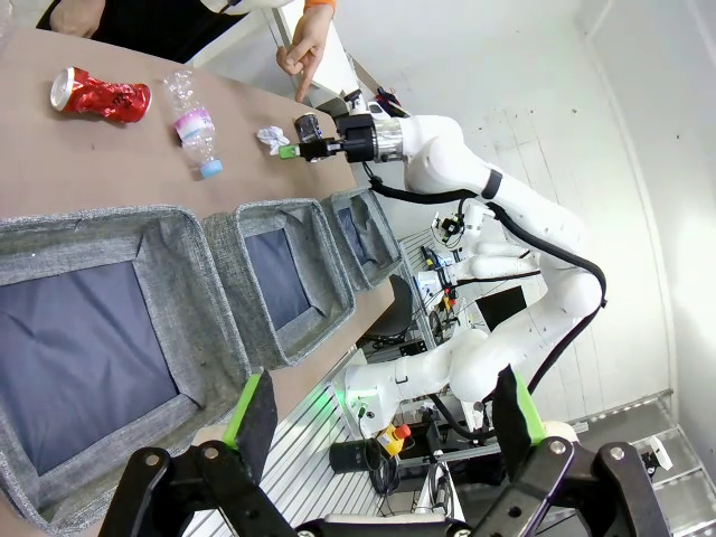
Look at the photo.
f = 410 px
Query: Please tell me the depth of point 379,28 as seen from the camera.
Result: 2.89 m
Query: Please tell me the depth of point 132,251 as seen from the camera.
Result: 0.40 m
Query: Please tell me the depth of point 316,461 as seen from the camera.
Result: 0.84 m
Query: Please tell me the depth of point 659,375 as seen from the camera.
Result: 3.39 m
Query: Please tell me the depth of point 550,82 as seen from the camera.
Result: 3.20 m
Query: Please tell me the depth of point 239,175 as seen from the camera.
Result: 0.66 m
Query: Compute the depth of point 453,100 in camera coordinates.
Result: 3.52 m
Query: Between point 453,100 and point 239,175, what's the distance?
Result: 3.38 m
